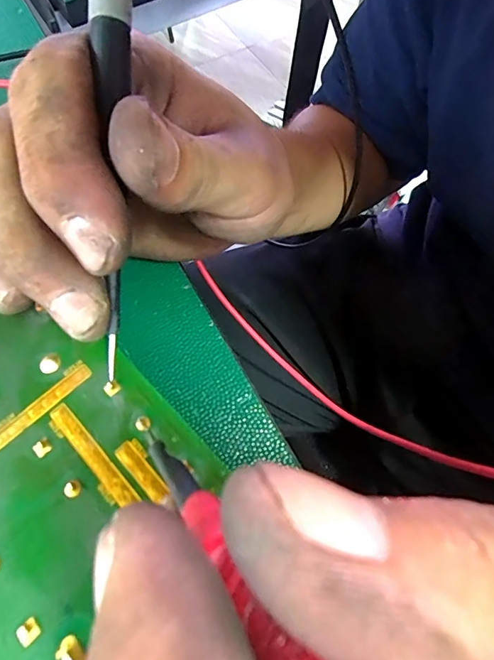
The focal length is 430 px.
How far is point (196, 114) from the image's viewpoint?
0.119m

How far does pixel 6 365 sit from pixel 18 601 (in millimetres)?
45

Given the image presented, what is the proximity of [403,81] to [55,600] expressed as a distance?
0.298 metres

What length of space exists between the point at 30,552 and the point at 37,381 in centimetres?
3.2

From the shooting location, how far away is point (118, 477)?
9.0cm

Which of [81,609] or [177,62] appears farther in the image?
[177,62]

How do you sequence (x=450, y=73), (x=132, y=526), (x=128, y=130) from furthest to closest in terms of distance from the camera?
(x=450, y=73) > (x=128, y=130) > (x=132, y=526)

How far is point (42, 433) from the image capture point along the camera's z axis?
92mm

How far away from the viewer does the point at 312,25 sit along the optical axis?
1.205 ft

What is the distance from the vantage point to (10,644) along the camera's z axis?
79mm

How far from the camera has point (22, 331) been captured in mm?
101

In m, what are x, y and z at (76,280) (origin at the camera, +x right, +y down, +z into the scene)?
(-0.035, -0.011, 0.087)

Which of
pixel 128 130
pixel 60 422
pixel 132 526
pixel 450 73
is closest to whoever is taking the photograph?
pixel 132 526

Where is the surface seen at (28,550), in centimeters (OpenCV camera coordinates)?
(-4.0, 3.9, 8.4)

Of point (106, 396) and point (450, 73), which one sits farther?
point (450, 73)

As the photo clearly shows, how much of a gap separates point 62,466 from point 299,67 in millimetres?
437

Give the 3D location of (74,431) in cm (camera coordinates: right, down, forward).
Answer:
(-3.6, 2.0, 9.3)

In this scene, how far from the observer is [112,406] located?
95mm

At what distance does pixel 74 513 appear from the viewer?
87 millimetres

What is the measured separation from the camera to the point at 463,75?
0.215 m

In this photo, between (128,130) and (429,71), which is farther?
(429,71)

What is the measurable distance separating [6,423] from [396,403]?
12.12 inches
